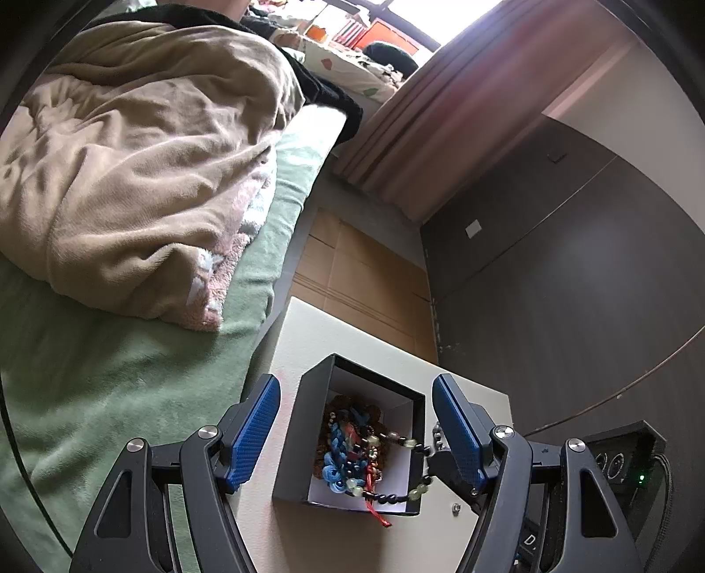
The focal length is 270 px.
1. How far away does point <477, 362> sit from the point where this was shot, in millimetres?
929 millimetres
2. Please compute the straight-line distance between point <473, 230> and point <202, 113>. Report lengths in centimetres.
129.1 centimetres
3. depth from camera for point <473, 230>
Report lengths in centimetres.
124.7 centimetres
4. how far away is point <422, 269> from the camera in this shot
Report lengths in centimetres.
144.8 centimetres
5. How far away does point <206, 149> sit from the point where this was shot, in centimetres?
23.9 centimetres
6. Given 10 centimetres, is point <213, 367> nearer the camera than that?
No
